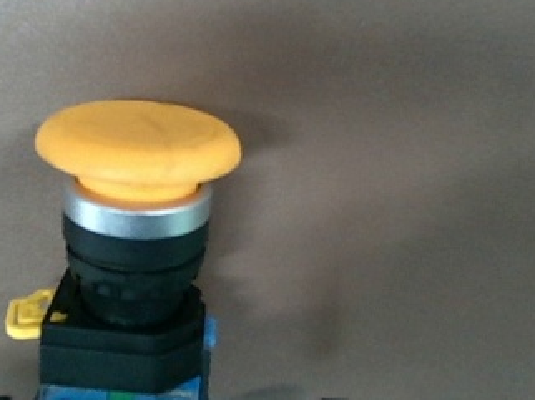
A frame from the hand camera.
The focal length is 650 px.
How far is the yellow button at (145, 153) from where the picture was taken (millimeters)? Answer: Around 114 millimeters
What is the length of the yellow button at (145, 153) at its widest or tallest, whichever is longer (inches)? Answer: Around 1.5 inches
